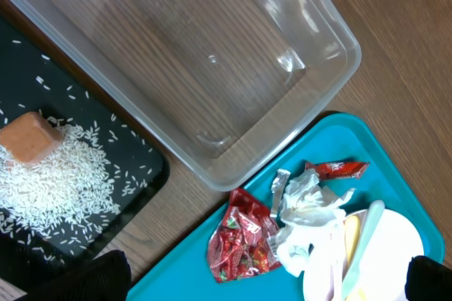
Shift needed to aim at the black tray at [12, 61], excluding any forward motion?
24.3 cm to the left, then 3.8 cm up.

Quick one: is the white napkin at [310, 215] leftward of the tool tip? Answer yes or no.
No.

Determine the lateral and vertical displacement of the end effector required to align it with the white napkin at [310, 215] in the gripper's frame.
4.7 cm to the right, then 12.6 cm down.

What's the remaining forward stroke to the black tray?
About 21.8 cm.

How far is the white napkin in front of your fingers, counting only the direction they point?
About 20.0 cm.

